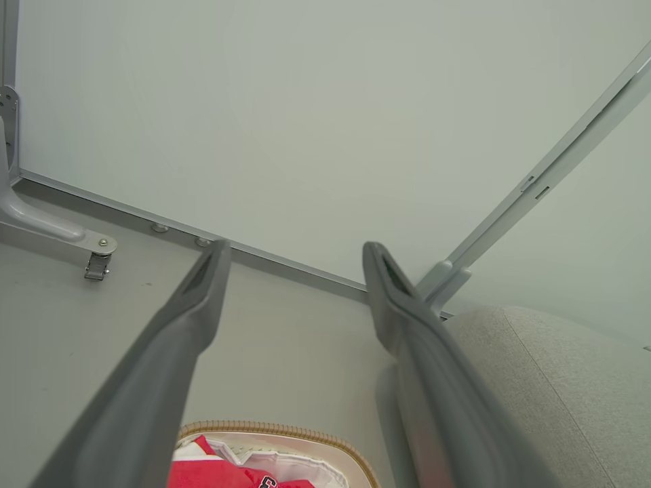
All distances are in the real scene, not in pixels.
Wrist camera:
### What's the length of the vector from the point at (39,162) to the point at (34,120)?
approx. 0.083 meters

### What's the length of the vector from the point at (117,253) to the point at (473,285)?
approx. 0.893 meters

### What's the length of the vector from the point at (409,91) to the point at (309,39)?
approx. 0.196 meters

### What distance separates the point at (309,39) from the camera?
approx. 0.535 meters

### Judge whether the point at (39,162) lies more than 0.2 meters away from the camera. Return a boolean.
true

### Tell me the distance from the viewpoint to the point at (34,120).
approx. 0.533 meters

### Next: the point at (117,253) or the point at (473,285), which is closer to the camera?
the point at (117,253)

